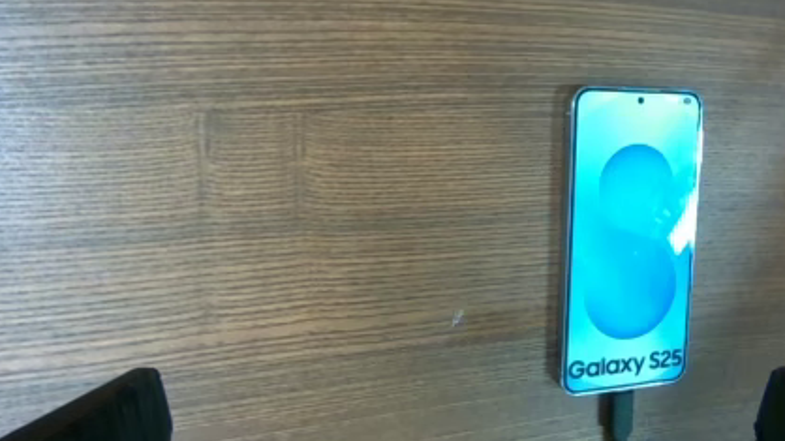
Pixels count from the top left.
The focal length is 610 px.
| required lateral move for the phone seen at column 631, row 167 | Right. |
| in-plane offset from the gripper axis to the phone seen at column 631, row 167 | 7.8 cm to the right / 4.8 cm down. |
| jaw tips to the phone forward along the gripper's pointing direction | 19.3 cm. |
